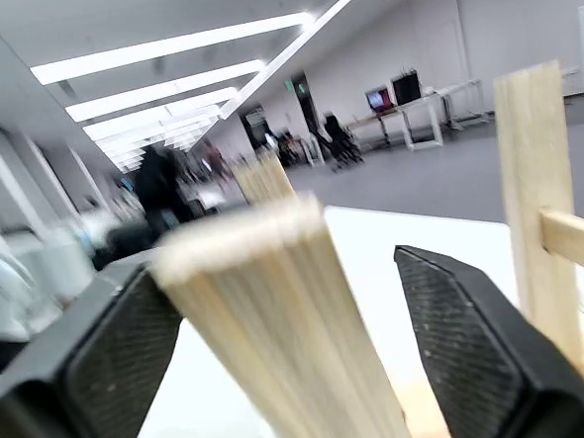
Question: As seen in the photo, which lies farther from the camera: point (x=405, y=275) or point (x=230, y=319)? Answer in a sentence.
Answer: That's point (x=405, y=275).

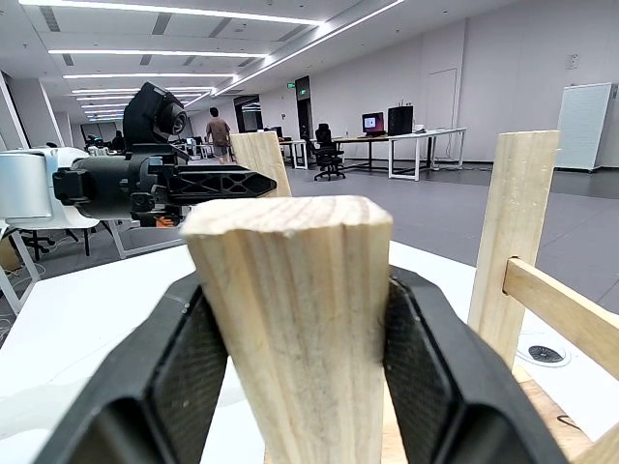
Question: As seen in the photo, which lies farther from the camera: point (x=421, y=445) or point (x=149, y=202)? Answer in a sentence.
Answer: That's point (x=149, y=202).

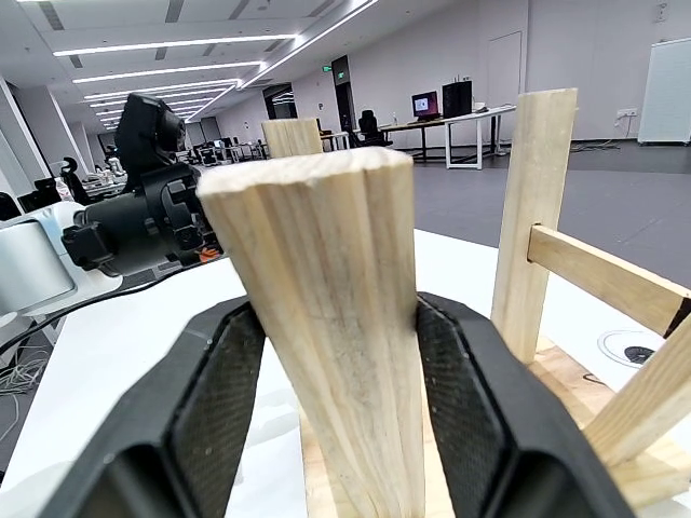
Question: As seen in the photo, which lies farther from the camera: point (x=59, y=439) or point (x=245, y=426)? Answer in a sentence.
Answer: That's point (x=59, y=439).

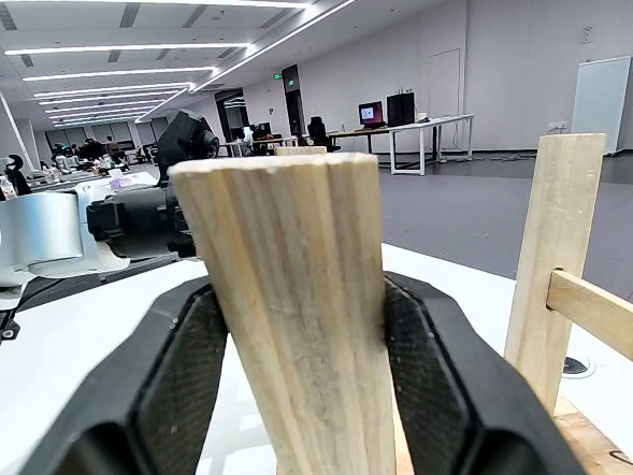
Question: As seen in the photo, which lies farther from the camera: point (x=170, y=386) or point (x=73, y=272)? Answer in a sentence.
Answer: That's point (x=73, y=272).

